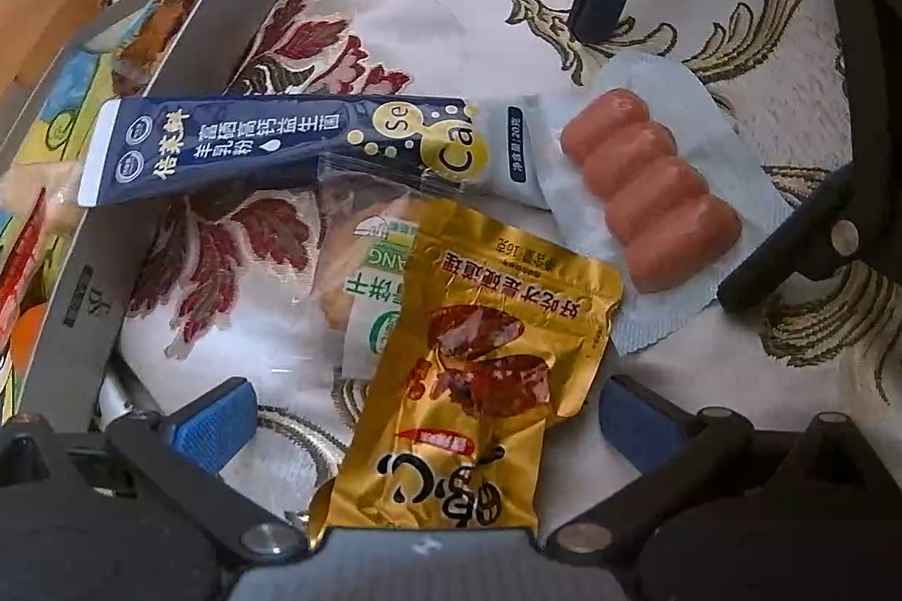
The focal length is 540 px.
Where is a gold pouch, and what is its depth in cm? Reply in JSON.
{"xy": [474, 371], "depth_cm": 14.1}
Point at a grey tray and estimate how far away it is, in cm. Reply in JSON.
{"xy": [85, 272], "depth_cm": 17.0}
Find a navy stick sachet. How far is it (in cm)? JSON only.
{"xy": [278, 145], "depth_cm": 16.9}
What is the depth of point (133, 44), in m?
0.234
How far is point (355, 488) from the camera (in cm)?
13.3
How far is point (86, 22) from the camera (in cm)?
32.8
